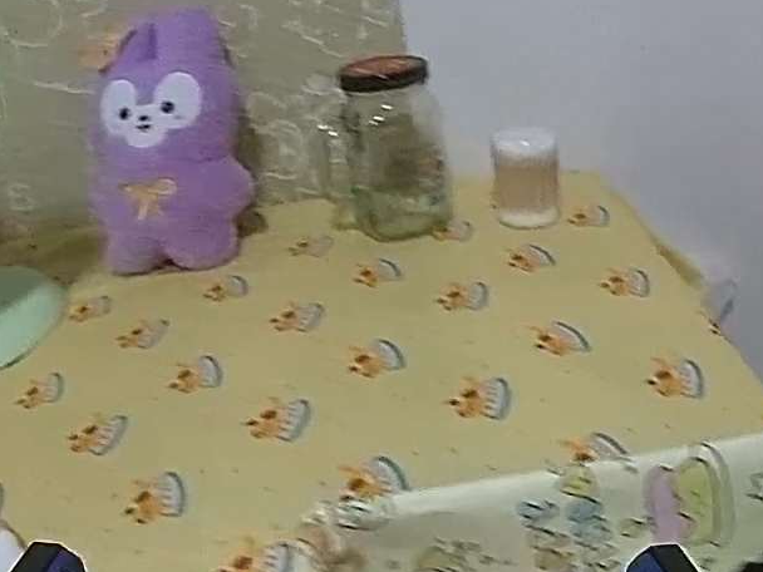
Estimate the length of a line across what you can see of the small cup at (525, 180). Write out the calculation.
Actual size ≈ 8.2 cm
Endpoints: (524, 128), (527, 227)
Apparent size = √((527 − 524)² + (227 − 128)²) = 99 px
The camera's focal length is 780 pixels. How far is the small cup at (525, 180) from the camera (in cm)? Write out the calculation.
Depth = focal length × actual size ÷ apparent size = 780 × 8.2 ÷ 99 = 64.6 cm
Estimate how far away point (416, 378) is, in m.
0.47
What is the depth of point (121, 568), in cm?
36.5
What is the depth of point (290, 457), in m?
0.42
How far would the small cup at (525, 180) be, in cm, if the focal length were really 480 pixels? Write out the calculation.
Depth = focal length × actual size ÷ apparent size = 480 × 8.2 ÷ 99 = 39.8 cm
